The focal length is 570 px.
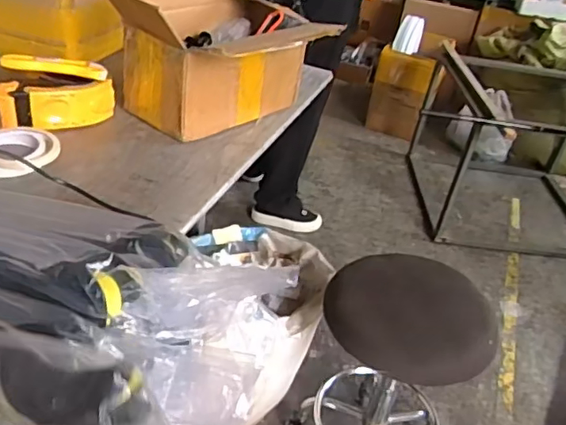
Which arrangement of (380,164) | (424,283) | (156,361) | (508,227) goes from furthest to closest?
(380,164) → (508,227) → (424,283) → (156,361)

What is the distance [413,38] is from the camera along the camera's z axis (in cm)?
242.8

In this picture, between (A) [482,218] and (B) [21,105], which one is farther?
(A) [482,218]

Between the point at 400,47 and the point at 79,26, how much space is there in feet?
5.641

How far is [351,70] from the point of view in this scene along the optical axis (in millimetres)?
2862

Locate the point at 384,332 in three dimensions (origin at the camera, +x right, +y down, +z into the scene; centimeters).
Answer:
(17.5, 20.6, 96.3)

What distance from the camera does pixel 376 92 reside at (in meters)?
2.461

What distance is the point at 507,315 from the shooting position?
160.7cm

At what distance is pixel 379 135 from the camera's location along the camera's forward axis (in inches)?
97.64

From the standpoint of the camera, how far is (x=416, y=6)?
265.0 cm

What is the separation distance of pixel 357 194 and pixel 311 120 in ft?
1.437

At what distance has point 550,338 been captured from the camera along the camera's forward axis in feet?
5.049

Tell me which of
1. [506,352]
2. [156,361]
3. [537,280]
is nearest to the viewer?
[156,361]

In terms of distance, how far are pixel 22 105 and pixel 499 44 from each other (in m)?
2.127

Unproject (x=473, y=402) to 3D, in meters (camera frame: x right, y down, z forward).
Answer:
(0.468, 0.466, 1.369)

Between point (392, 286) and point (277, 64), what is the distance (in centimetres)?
44.7

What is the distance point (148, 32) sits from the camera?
2.446 ft

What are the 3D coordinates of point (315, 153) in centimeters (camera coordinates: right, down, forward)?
(13.3, -23.8, 228.9)

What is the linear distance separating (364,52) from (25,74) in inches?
88.14

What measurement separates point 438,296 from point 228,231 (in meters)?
0.496

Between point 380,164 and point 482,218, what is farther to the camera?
point 380,164

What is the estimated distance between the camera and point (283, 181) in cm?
186.6
